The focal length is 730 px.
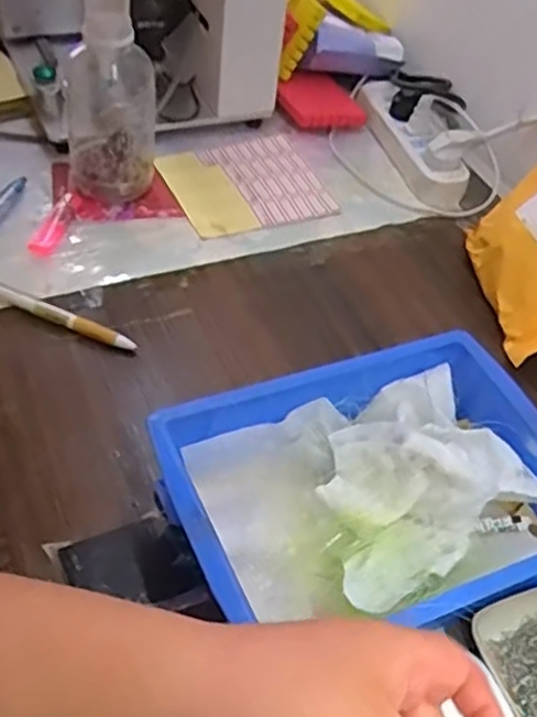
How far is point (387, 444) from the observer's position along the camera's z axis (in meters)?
0.467

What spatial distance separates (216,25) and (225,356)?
0.351 metres

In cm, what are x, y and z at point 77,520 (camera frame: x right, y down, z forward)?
(-12.6, 10.7, 47.1)

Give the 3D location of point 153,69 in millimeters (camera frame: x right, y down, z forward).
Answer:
(-101, -251, 667)

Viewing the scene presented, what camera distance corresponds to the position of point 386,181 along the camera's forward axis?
30.87 inches

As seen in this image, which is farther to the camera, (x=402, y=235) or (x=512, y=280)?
(x=402, y=235)

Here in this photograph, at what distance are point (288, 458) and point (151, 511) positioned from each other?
0.099 m

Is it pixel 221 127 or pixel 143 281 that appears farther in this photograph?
pixel 221 127

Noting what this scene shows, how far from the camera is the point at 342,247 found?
0.707 meters

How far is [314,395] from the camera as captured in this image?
1.594 ft

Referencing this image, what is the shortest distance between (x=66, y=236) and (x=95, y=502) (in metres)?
0.285

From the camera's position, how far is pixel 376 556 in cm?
42.5

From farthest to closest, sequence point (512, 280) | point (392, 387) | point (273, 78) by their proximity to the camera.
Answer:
1. point (273, 78)
2. point (512, 280)
3. point (392, 387)

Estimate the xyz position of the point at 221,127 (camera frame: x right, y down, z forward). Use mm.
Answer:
(-51, -247, 818)

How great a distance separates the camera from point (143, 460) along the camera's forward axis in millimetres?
509

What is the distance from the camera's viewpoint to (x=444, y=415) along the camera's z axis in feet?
1.647

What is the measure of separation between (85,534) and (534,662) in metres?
0.289

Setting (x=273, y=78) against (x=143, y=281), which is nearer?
(x=143, y=281)

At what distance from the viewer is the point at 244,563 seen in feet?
1.422

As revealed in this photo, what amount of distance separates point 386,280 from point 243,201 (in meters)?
0.158

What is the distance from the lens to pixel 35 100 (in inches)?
31.62

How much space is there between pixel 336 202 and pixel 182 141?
18.1cm

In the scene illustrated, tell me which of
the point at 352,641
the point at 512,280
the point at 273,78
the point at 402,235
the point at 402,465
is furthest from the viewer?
the point at 273,78
